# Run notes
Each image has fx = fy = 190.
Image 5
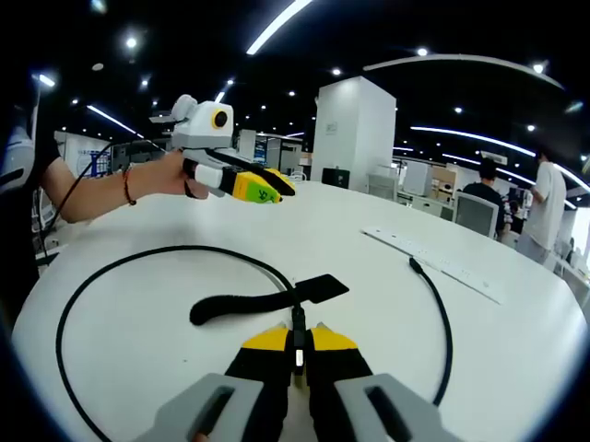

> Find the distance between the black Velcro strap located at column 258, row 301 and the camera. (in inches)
5.8 inches
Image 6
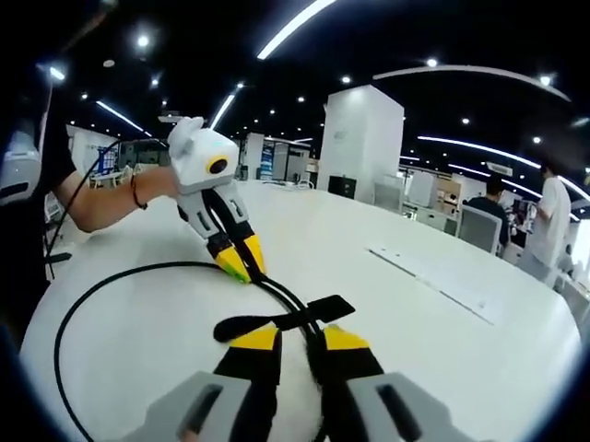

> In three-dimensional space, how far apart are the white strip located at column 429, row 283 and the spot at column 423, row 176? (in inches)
84.9 inches
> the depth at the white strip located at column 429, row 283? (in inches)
10.2 inches
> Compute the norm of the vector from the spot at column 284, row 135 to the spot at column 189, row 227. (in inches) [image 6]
229.7 inches
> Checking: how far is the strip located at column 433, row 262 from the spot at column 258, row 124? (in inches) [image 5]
234.7 inches
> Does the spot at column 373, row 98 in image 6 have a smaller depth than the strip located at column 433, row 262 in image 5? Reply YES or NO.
NO
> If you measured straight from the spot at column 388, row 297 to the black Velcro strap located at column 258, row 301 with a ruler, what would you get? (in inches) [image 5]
4.9 inches
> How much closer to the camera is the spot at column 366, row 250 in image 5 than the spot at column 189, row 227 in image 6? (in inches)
3.1 inches
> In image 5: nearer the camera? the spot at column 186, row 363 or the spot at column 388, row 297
the spot at column 186, row 363
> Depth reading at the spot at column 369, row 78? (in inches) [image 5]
89.3 inches
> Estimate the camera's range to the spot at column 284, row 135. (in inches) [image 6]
211.7 inches
